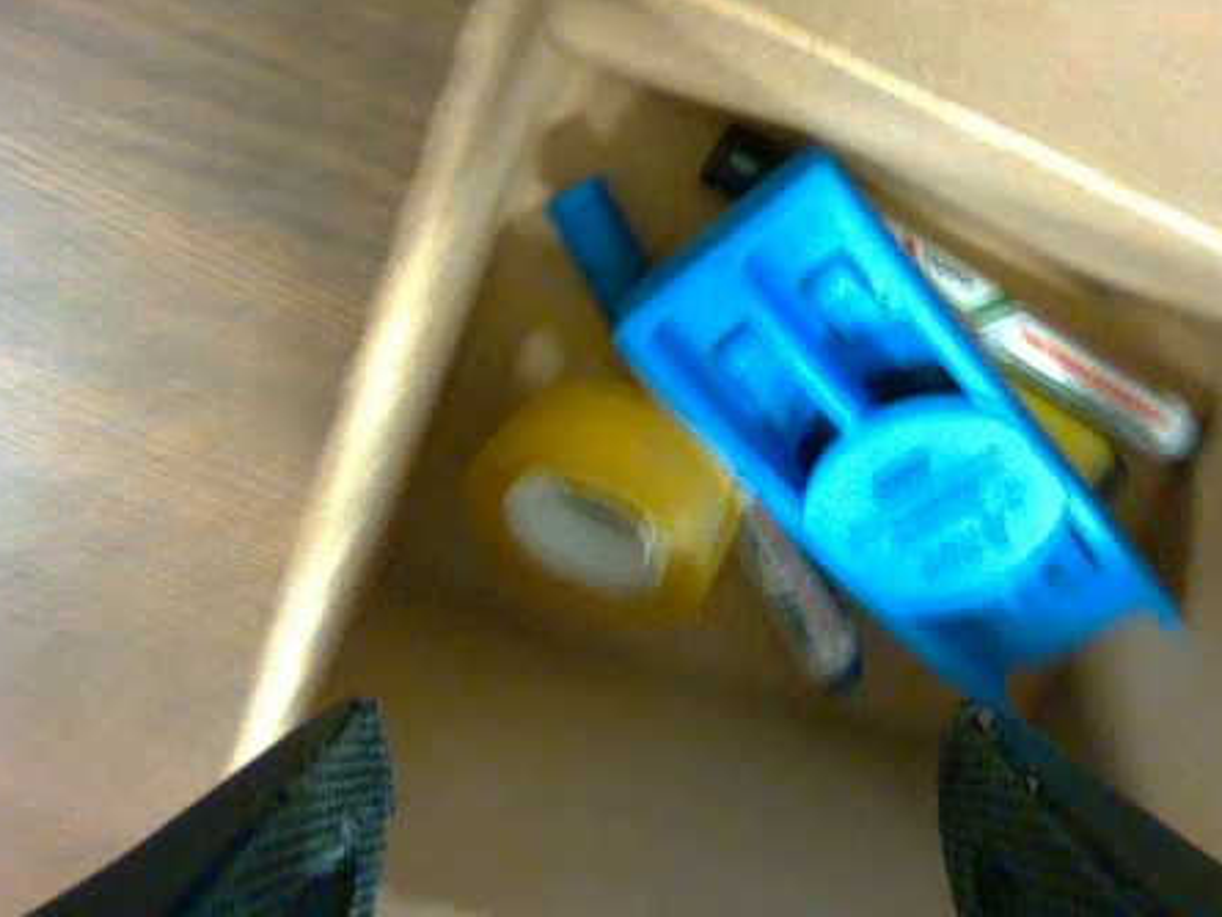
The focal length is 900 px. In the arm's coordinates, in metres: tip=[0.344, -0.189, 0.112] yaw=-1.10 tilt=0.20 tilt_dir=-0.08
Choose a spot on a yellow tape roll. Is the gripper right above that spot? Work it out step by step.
Yellow tape roll: at (604, 502)
Where the gripper would land: (626, 468)
Gap right in the picture ≈ -0.004 m
Gap up in the picture ≈ -0.009 m
Picture right, in the arm's axes = (cos(yaw), sin(yaw)) = (cos(-1.10), sin(-1.10)) = (0.454, -0.891)
Picture up, in the arm's axes = (-sin(yaw), cos(yaw)) = (0.891, 0.454)
Move = gap right · picture right + gap up · picture up = -0.004 · (0.454, -0.891) + (-0.009) · (0.891, 0.454) = (-0.010, -0.001) m
New position = tip + move = (0.344, -0.189) + (-0.010, -0.001) = (0.334, -0.190) m
Distance to move = √((-0.010)² + (-0.001)²) = 0.010 m
Lined up (within 0.02 m)? 0.010 < 0.02, so yes
